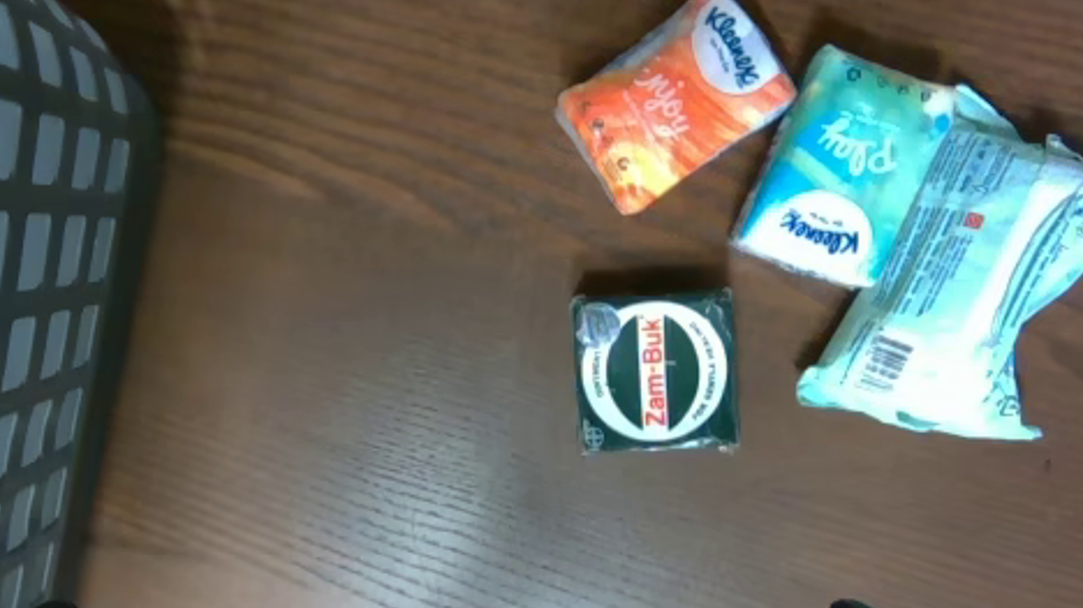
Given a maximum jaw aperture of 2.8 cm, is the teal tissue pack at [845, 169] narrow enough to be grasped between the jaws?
No
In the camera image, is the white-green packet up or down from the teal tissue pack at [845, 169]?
Down
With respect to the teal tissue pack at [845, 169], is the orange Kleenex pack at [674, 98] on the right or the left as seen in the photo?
Left
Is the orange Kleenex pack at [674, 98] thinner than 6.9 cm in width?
Yes
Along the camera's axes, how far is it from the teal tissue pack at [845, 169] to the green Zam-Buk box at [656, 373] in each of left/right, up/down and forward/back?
6.1 cm left, 7.3 cm down, 2.7 cm forward
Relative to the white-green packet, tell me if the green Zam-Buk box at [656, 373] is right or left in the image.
Left
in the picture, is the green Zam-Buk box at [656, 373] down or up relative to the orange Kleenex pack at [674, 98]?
Down
